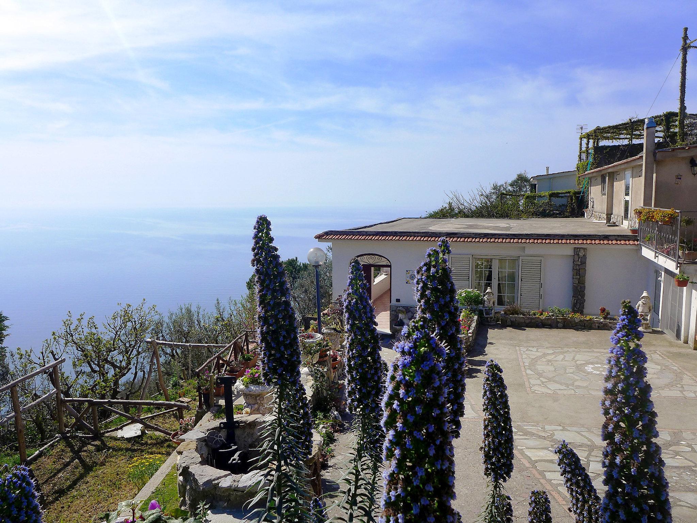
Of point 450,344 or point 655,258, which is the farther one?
point 655,258

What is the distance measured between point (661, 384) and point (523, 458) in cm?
487

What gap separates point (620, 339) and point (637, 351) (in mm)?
108

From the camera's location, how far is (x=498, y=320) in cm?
1605

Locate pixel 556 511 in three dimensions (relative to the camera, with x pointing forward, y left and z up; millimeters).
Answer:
(6121, -2669, -3206)

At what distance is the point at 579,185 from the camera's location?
32.2 m

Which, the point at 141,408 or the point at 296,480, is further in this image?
the point at 141,408

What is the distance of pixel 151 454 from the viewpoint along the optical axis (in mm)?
9008

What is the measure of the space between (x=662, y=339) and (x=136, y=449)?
13859 mm

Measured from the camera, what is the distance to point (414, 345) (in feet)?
7.80

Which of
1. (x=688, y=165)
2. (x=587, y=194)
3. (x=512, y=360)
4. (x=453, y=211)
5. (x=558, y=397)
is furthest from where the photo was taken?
(x=453, y=211)

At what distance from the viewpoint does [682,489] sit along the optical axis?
6562 mm

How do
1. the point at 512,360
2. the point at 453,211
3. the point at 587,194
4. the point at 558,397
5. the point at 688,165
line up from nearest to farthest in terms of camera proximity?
the point at 558,397, the point at 512,360, the point at 688,165, the point at 587,194, the point at 453,211

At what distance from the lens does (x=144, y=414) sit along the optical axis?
1134 centimetres

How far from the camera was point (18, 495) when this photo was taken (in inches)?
107

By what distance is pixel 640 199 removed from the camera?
54.7 ft

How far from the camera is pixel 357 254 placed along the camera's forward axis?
55.9 ft

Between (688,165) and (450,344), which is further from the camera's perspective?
(688,165)

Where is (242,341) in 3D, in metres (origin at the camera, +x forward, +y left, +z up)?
(11.80, 2.63, -1.97)

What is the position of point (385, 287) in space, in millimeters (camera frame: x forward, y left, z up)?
(23703, -1851, -1276)

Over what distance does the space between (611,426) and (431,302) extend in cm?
131

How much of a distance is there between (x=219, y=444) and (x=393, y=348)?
488 centimetres

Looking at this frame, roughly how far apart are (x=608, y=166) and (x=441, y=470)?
2171 centimetres
